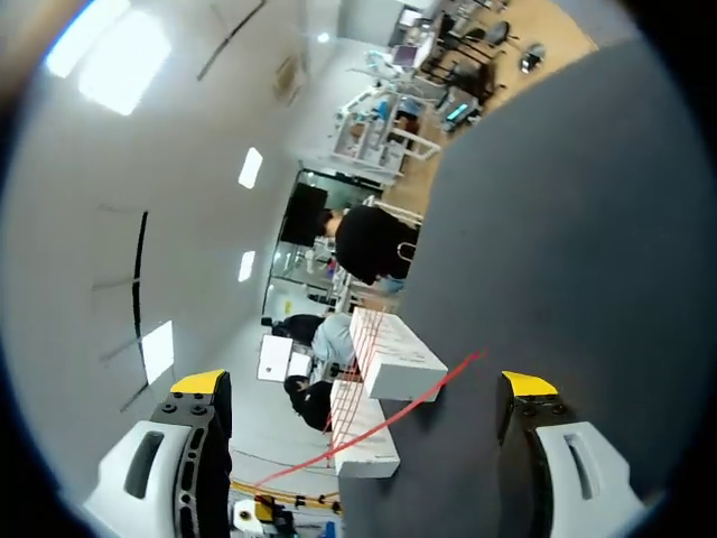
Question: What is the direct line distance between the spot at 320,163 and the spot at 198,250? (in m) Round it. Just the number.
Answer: 3.2

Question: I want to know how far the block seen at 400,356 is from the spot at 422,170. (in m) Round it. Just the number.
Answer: 3.4

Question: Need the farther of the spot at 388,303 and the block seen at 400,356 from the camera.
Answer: spot at 388,303

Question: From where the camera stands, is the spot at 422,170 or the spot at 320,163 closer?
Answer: spot at 422,170

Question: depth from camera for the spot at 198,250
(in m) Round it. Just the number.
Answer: 2.6

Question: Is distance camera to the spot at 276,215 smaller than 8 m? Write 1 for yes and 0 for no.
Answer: 1

